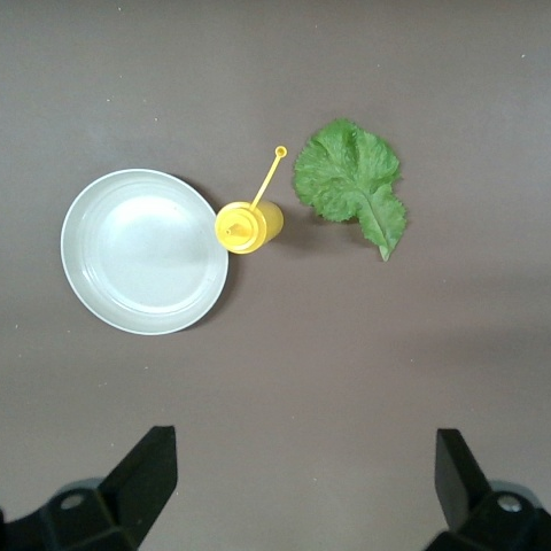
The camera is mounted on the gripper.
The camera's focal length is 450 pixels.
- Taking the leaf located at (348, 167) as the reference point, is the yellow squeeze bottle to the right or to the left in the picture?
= left
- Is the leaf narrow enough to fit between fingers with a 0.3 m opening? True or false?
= true
